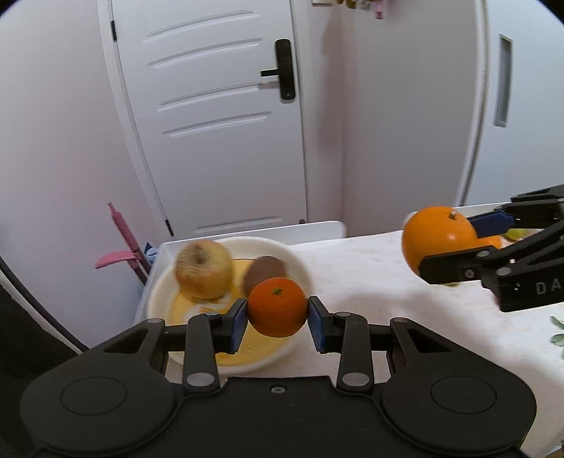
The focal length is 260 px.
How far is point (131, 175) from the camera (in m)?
1.072
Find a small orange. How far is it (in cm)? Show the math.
Position in the image: (277, 307)
Edge pixels: (247, 307), (307, 307)
Size in the image = 307 − 247 = 60 px
Real size ≈ 3.1 cm
Depth = focal length × real size ÷ size in the image = 260 × 3.1 ÷ 60 = 13.4 cm
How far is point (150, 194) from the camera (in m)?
1.213
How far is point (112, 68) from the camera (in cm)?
78.3
